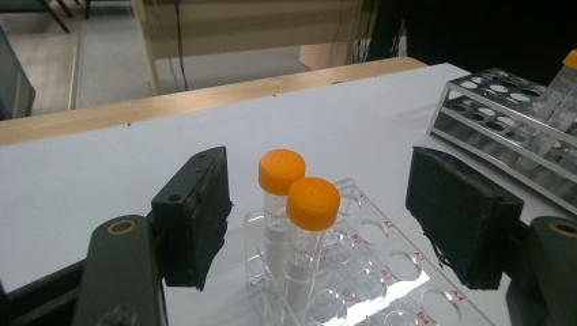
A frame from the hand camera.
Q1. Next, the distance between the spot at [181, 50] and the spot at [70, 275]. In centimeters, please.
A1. 153.4cm or so.

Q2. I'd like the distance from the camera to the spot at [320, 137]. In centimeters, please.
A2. I'd say 36.3cm.

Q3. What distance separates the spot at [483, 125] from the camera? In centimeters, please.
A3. About 32.4cm from the camera.

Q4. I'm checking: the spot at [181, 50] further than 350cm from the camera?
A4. no

